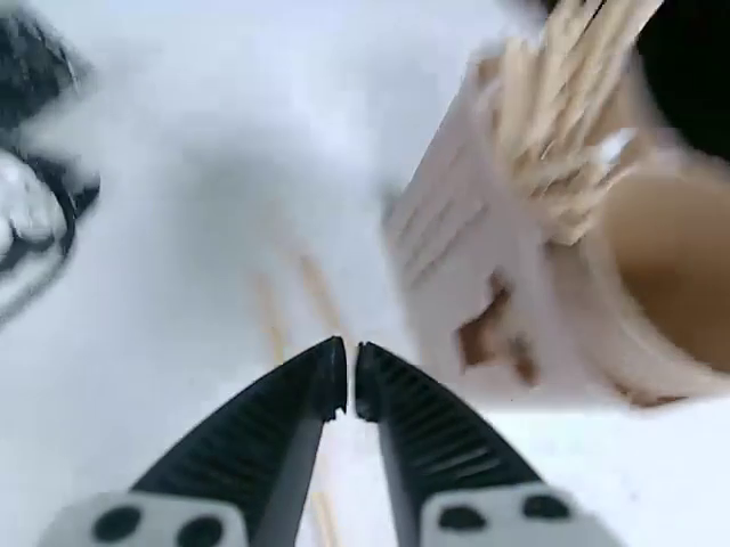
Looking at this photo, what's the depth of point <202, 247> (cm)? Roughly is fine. approx. 32 cm
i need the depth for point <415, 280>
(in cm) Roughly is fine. approx. 31 cm
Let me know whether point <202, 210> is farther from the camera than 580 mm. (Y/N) N
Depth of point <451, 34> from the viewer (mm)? approx. 449 mm
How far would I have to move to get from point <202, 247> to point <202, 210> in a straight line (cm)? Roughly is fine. approx. 3 cm
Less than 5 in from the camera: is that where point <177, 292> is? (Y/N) N
